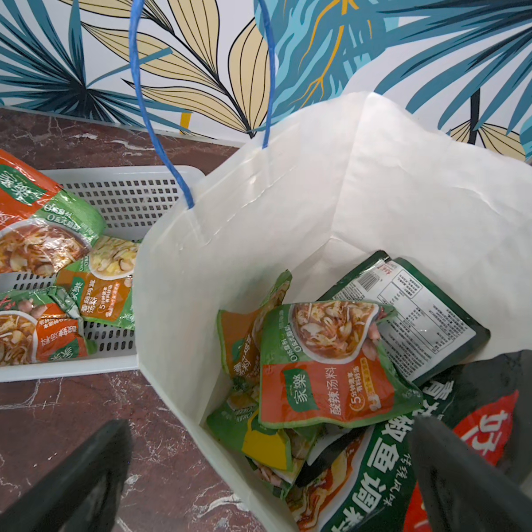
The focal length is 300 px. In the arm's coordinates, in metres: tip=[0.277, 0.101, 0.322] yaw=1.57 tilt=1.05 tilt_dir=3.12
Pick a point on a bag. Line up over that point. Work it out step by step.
Bag: at (404, 184)
Where the gripper would land: (263, 460)
Error right in the picture ≈ 0.131 m
Error up in the picture ≈ 0.208 m
Picture right, in the arm's axes = (cos(yaw), sin(yaw)) = (cos(1.57), sin(1.57)) = (0.001, 1.000)
Picture up, in the arm's axes = (-sin(yaw), cos(yaw)) = (-1.000, 0.001)
Move = error right * picture right + error up * picture up = 0.131 * (0.001, 1.000) + 0.208 * (-1.000, 0.001) = (-0.208, 0.131) m
Target = tip + move = (0.277, 0.101) + (-0.208, 0.131) = (0.069, 0.232) m
Length of the move = sqrt((-0.208)^2 + 0.131^2) = 0.246 m
Lined up before moving (within 0.02 m)? 0.246 >= 0.02, so no
